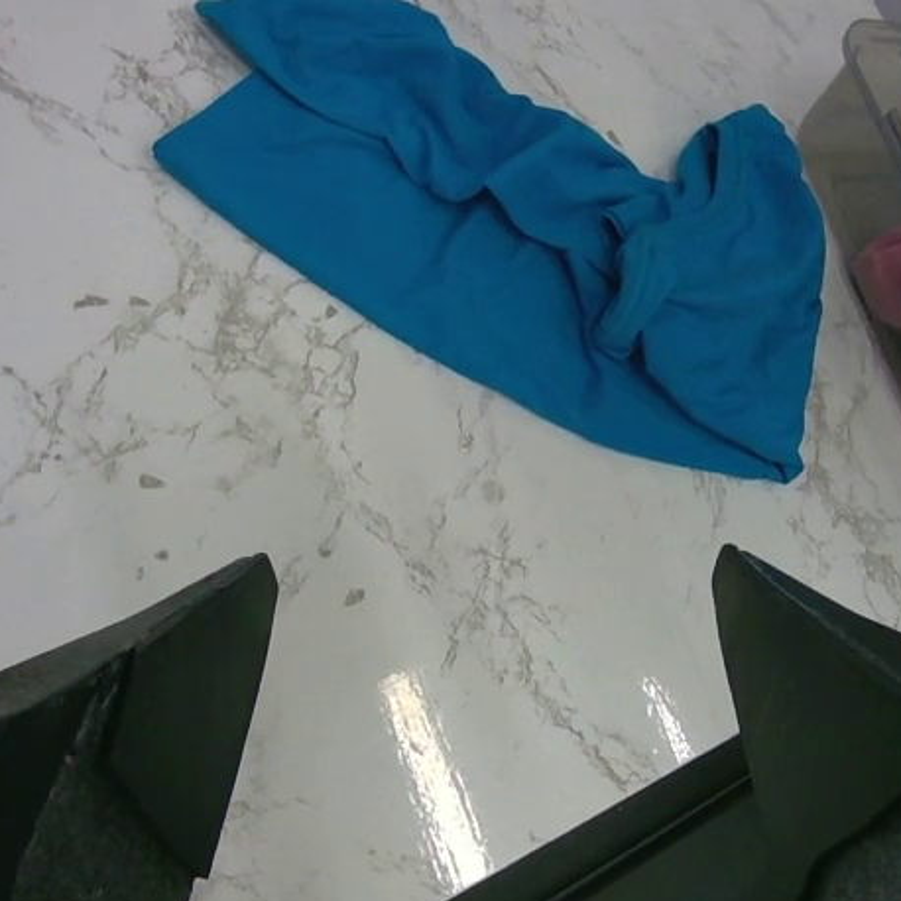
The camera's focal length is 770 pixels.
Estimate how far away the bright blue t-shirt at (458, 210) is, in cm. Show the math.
Real size ≈ 40.5 cm
Opposite edges: (176, 128), (818, 316)
Size in the image = sqrt((818 - 176)^2 + (316 - 128)^2) = 669 px
Distance from the camera = focal length * real size / size in the image = 770 * 40.5 / 669 = 46.6 cm
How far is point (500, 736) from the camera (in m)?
0.37
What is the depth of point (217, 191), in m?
0.40
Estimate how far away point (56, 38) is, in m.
0.39
